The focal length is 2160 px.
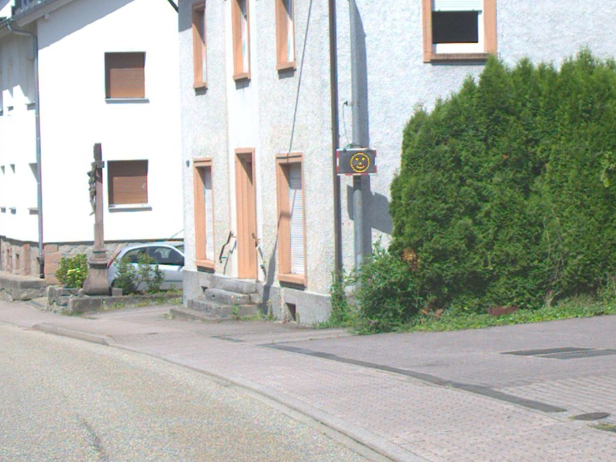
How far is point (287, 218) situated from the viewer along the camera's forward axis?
39.1 m

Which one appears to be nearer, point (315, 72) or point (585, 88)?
point (585, 88)

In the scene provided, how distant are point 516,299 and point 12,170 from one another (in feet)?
131

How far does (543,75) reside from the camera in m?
31.5

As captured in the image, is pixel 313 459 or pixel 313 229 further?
pixel 313 229

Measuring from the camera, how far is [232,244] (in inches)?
1705

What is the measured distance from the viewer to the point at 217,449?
51.5ft

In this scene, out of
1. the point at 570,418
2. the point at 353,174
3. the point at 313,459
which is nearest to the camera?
the point at 313,459

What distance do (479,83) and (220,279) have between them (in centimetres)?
1063

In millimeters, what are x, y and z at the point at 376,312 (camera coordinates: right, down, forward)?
(998, 1174, 31329)

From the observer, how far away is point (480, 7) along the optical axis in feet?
118

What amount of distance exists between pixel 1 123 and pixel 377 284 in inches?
1797

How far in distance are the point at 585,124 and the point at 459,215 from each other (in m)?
2.32

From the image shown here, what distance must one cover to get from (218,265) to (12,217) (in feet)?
87.4

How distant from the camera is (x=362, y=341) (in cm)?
2906

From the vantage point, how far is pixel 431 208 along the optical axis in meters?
30.7

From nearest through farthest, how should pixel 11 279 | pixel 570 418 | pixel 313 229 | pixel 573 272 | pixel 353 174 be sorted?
pixel 570 418 < pixel 573 272 < pixel 353 174 < pixel 313 229 < pixel 11 279

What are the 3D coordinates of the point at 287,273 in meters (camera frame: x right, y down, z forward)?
(-0.37, 0.77, 39.15)

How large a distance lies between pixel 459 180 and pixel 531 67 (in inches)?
87.8

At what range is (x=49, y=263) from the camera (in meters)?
62.4

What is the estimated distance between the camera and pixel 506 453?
14.4 metres

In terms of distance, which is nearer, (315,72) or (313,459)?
(313,459)

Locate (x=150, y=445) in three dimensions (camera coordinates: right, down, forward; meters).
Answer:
(-1.16, 1.57, 15.89)
